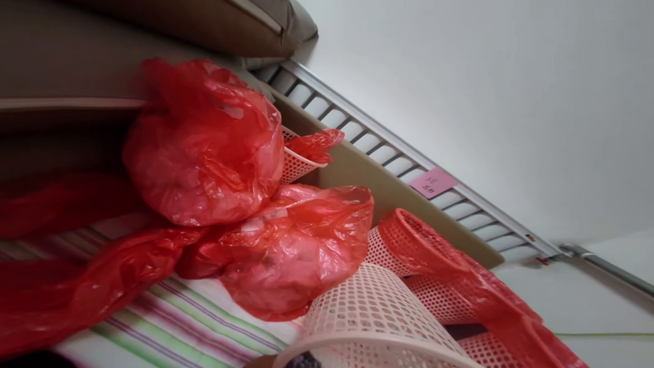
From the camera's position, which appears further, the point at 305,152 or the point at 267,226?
the point at 305,152

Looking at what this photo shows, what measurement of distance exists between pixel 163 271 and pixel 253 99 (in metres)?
0.30

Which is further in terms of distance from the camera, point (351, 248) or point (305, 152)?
point (305, 152)

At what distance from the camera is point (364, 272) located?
1.382ft

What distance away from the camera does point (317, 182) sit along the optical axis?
823mm

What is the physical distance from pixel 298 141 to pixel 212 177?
13.18 inches

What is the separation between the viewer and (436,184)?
998 mm

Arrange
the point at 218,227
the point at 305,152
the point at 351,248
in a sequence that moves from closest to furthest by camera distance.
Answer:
the point at 218,227 < the point at 351,248 < the point at 305,152

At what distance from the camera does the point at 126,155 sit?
0.800 ft

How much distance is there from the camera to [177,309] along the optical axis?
0.840 ft

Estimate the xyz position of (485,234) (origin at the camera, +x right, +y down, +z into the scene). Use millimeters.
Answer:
(808, 354, 1174)

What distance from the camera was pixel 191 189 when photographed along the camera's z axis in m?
0.27

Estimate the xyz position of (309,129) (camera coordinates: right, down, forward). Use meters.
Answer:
(-0.070, -0.268, 0.752)

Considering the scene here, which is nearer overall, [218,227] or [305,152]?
[218,227]

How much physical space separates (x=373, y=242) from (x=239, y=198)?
0.58 metres

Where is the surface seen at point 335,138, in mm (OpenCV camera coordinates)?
(18, -154, 531)

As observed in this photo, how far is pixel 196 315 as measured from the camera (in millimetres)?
267

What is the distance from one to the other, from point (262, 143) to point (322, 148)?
9.75 inches

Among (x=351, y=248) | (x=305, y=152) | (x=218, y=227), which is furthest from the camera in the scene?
(x=305, y=152)

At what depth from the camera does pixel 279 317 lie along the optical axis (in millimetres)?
360

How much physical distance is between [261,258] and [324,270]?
12.0 cm

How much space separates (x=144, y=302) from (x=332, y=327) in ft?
0.91

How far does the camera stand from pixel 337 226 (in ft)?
1.32
